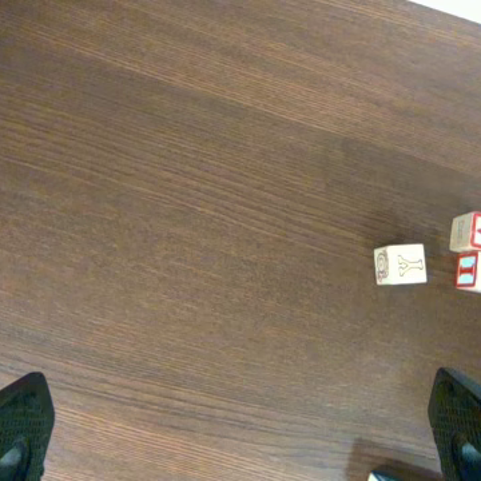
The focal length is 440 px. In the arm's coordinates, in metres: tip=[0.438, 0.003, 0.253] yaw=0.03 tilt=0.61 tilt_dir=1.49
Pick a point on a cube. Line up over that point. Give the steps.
Cube: pixel (398, 259)
Where the gripper would land: (217, 331)
Gap right in the image ~ 0.141 m
Gap up in the image ~ 0.058 m
Image right, in the arm's axes = (cos(yaw), sin(yaw)) = (cos(0.03), sin(0.03)) = (1.000, 0.030)
Image up, in the arm's axes = (-sin(yaw), cos(yaw)) = (-0.030, 1.000)
Move = gap right * image right + gap up * image up = 0.141 * (1.000, 0.030) + 0.058 * (-0.030, 1.000) = (0.139, 0.062) m
Goal = tip + move = (0.438, 0.003) + (0.139, 0.062) = (0.577, 0.065) m
Distance to move = sqrt(0.139**2 + 0.062**2) = 0.152 m
Already lined up (within 0.02 m)? 0.152 >= 0.02, so no
